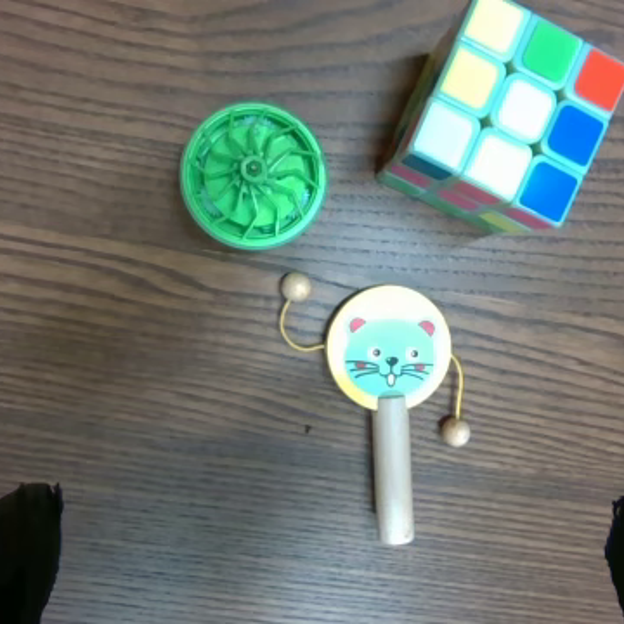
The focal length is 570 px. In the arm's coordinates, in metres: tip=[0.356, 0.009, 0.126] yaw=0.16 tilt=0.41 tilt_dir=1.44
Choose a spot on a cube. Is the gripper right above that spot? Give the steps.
Cube: pixel (519, 89)
Where the gripper would land: (295, 375)
Error right in the picture ≈ 0.066 m
Error up in the picture ≈ 0.098 m
Picture right, in the arm's axes = (cos(yaw), sin(yaw)) = (cos(0.16), sin(0.16)) = (0.987, 0.159)
Picture up, in the arm's axes = (-sin(yaw), cos(yaw)) = (-0.159, 0.987)
Move = error right × picture right + error up × picture up = 0.066 × (0.987, 0.159) + 0.098 × (-0.159, 0.987) = (0.050, 0.107) m
Goal = tip + move = (0.356, 0.009) + (0.050, 0.107) = (0.406, 0.116) m
Distance to move = √(0.050² + 0.107²) = 0.118 m
Lined up (within 0.02 m)? 0.118 ≥ 0.02, so no
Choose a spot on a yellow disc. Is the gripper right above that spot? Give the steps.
Yellow disc: pixel (389, 345)
Where the gripper would land: (295, 375)
Error right in the picture ≈ 0.036 m
Error up in the picture ≈ 0.012 m
Picture right, in the arm's axes = (cos(yaw), sin(yaw)) = (cos(0.16), sin(0.16)) = (0.987, 0.159)
Picture up, in the arm's axes = (-sin(yaw), cos(yaw)) = (-0.159, 0.987)
Move = error right × picture right + error up × picture up = 0.036 × (0.987, 0.159) + 0.012 × (-0.159, 0.987) = (0.034, 0.018) m
Goal = tip + move = (0.356, 0.009) + (0.034, 0.018) = (0.390, 0.027) m
Distance to move = √(0.034² + 0.018²) = 0.038 m
Lined up (within 0.02 m)? 0.038 ≥ 0.02, so no
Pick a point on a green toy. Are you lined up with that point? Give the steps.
Green toy: pixel (253, 175)
Where the gripper would land: (295, 375)
Error right in the picture ≈ -0.015 m
Error up in the picture ≈ 0.074 m
Picture right, in the arm's axes = (cos(yaw), sin(yaw)) = (cos(0.16), sin(0.16)) = (0.987, 0.159)
Picture up, in the arm's axes = (-sin(yaw), cos(yaw)) = (-0.159, 0.987)
Move = error right × picture right + error up × picture up = -0.015 × (0.987, 0.159) + 0.074 × (-0.159, 0.987) = (-0.027, 0.071) m
Goal = tip + move = (0.356, 0.009) + (-0.027, 0.071) = (0.329, 0.080) m
Distance to move = √((-0.027)² + 0.071²) = 0.076 m
Lined up (within 0.02 m)? 0.076 ≥ 0.02, so no
